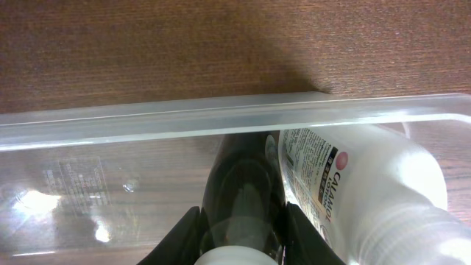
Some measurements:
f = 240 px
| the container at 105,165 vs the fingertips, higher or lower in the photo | higher |
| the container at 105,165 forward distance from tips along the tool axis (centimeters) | 7.4 |
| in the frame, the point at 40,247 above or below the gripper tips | below |
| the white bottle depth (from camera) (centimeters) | 7.4 |
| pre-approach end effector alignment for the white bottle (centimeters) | right 4.1, up 2.7 |
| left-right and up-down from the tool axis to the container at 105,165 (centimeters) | left 9.3, down 2.3 |
